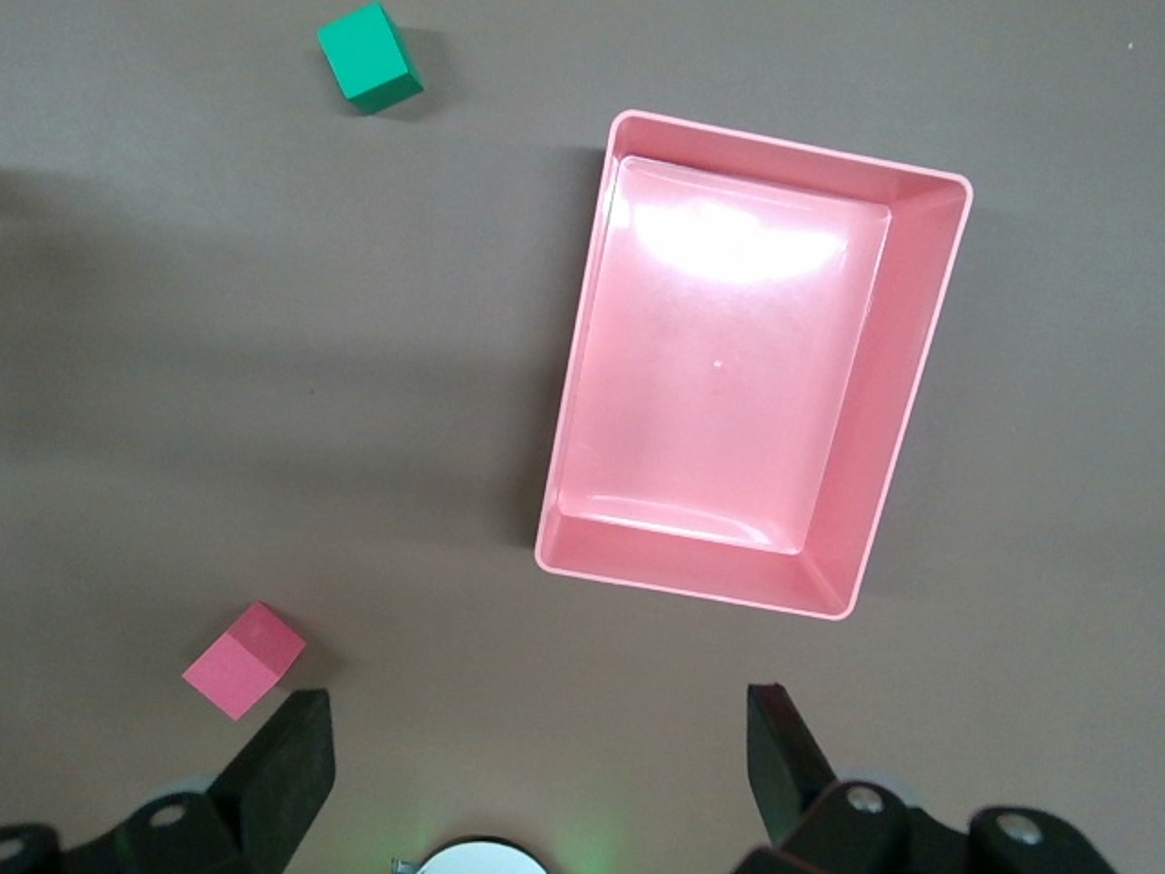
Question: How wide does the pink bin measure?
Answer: 0.257 m

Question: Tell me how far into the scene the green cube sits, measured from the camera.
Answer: 0.485 m

